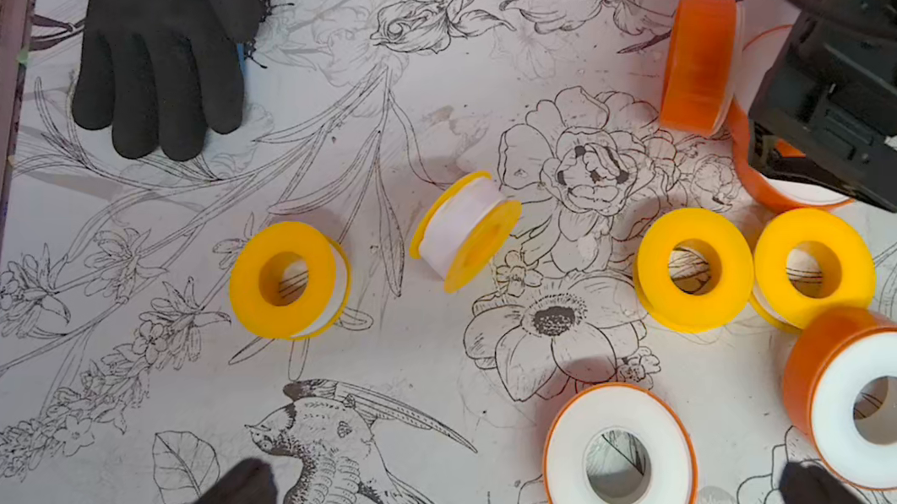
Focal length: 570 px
**Question:** Which of the white-faced roll or the sealing tape has the larger y coordinate if y increases downward in the image?
a) the sealing tape
b) the white-faced roll
**Answer:** b) the white-faced roll

**Question:** To move the sealing tape to the centre of the picture, should it be slid right or left?
a) right
b) left
**Answer:** b) left

**Question:** Seen from the wrist camera, should the robot steer its gripper left or right to approach the sealing tape?
a) left
b) right
**Answer:** b) right

